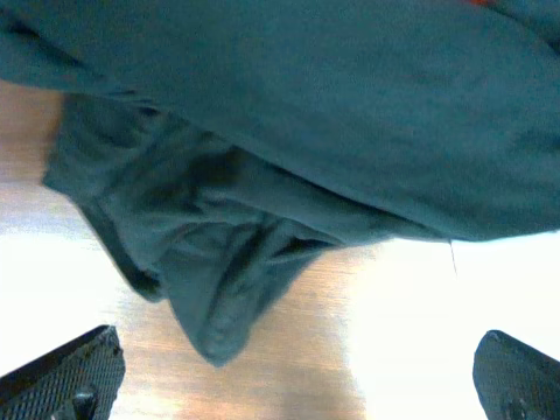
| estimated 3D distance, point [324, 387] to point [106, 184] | 0.301 m. |
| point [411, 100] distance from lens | 0.326 m. |
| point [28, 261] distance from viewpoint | 0.398 m. |
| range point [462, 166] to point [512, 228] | 0.070 m. |
